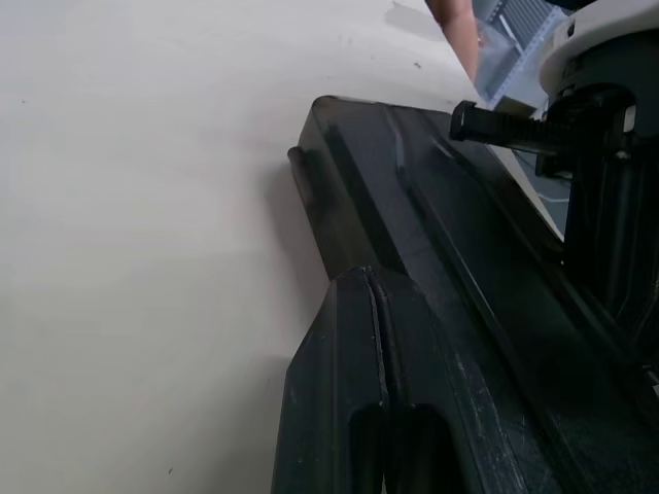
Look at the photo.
What distance separates the point at x=218, y=168 from the camera?
Answer: I'd estimate 147mm.
Give me the range from the camera to the point at x=173, y=334.
Answer: About 103mm.
Tell me how far it is between the point at x=486, y=215 and the point at x=173, y=334.
Answer: 102mm
